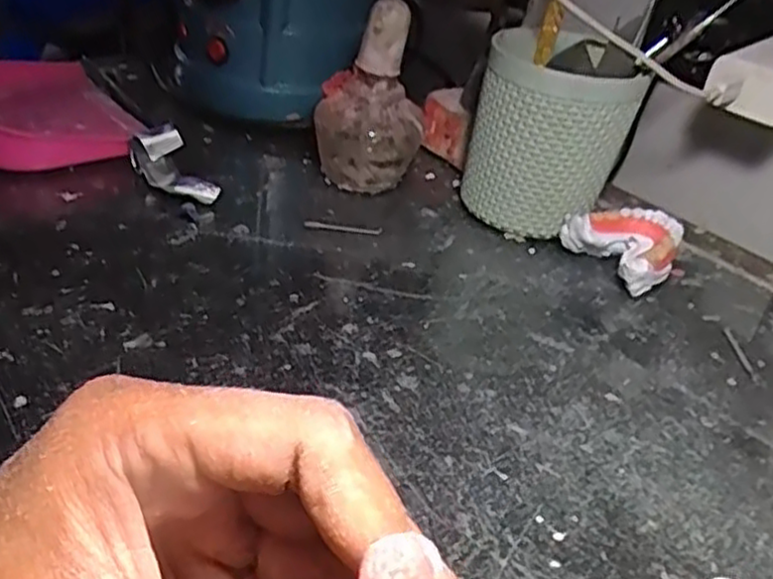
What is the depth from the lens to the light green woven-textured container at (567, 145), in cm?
46.9
